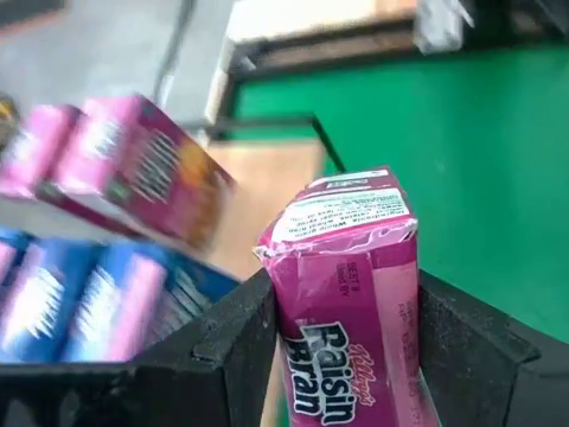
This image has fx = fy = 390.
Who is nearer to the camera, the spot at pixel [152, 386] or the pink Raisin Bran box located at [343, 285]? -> The spot at pixel [152, 386].
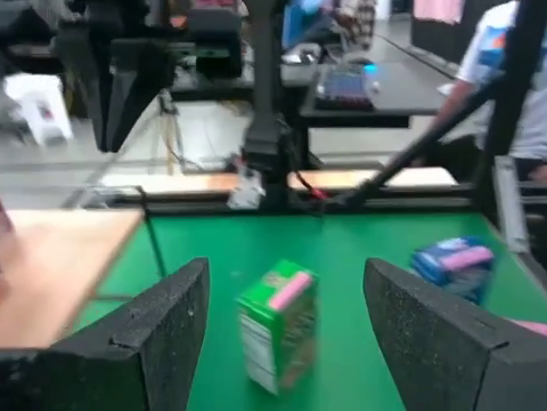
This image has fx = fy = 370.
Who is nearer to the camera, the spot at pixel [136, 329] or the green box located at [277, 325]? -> The spot at pixel [136, 329].
